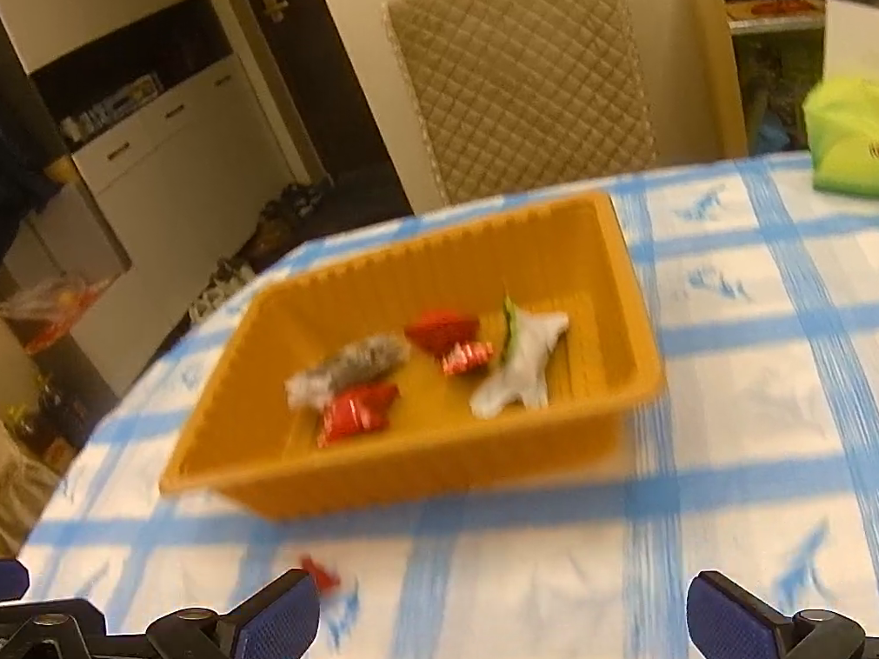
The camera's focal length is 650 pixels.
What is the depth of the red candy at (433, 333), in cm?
42.6
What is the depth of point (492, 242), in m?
0.44
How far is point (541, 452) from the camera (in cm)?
32.3
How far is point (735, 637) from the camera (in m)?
0.11
